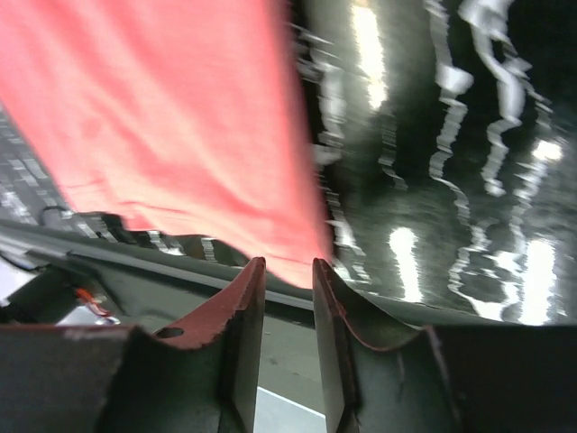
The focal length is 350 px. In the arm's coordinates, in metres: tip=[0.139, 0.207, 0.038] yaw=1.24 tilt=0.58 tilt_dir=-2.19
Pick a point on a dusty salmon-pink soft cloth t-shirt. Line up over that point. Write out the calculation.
Dusty salmon-pink soft cloth t-shirt: pixel (159, 110)
Going straight down, the gripper lands at: (308, 241)
Gap right in the picture: about -0.074 m
Gap up in the picture: about 0.047 m
Picture right, in the arm's axes = (cos(yaw), sin(yaw)) = (cos(1.24), sin(1.24)) = (0.325, 0.946)
Picture up, in the arm's axes = (-sin(yaw), cos(yaw)) = (-0.946, 0.325)
Move = gap right * picture right + gap up * picture up = -0.074 * (0.325, 0.946) + 0.047 * (-0.946, 0.325) = (-0.069, -0.055) m
Goal = tip + move = (0.139, 0.207) + (-0.069, -0.055) = (0.070, 0.152) m
Distance to move = sqrt((-0.069)^2 + (-0.055)^2) = 0.088 m
Lined up before the move (within 0.02 m)? 0.088 >= 0.02, so no
